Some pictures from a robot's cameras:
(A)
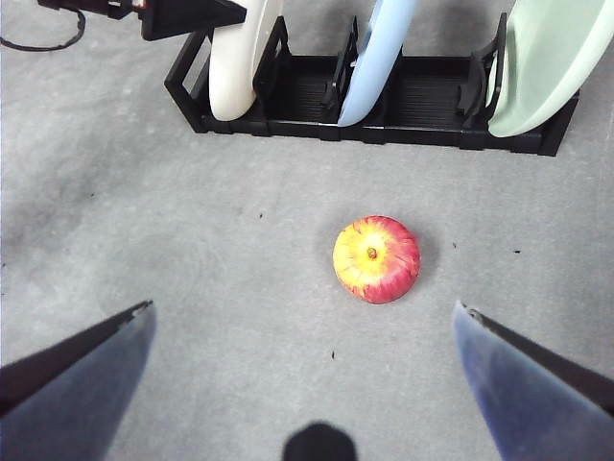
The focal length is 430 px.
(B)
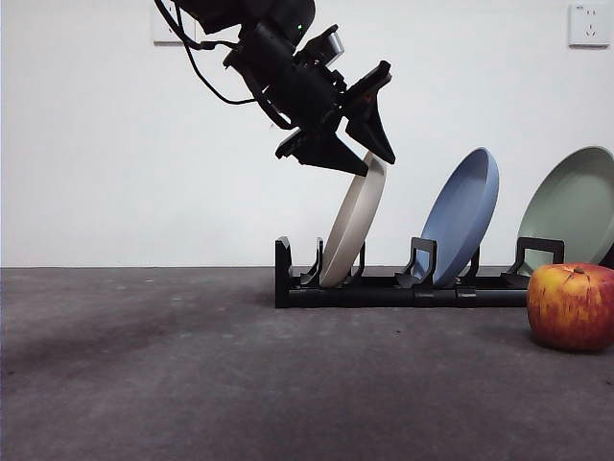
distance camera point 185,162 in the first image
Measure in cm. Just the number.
51.1
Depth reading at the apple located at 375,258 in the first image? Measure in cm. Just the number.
34.4
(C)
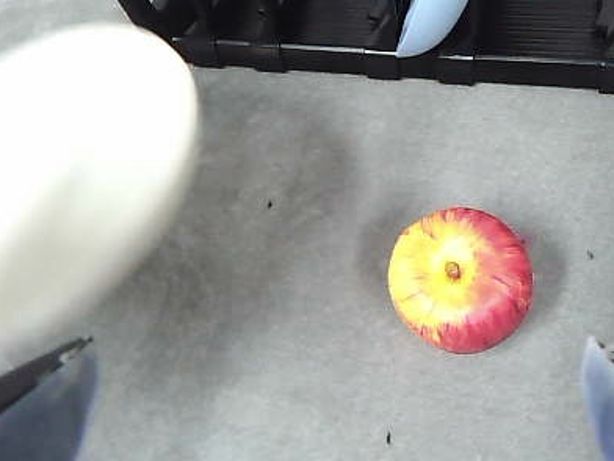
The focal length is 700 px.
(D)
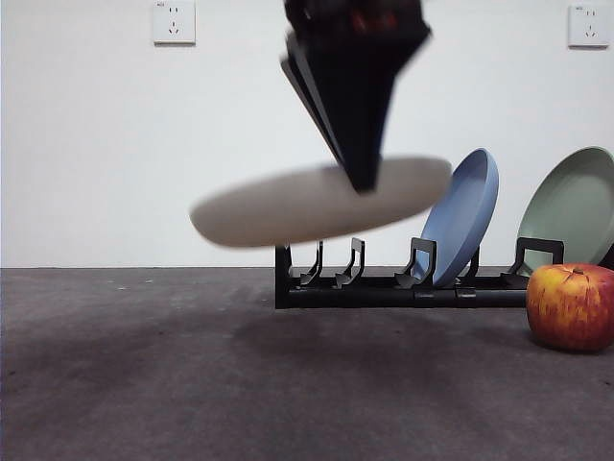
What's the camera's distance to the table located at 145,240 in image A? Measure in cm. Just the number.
46.6
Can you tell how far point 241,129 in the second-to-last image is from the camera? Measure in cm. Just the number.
48.6
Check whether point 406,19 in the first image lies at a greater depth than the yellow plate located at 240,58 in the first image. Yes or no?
no
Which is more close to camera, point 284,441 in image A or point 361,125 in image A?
point 284,441 in image A
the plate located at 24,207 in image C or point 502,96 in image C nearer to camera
plate located at 24,207 in image C
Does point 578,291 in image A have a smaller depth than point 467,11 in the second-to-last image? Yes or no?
yes
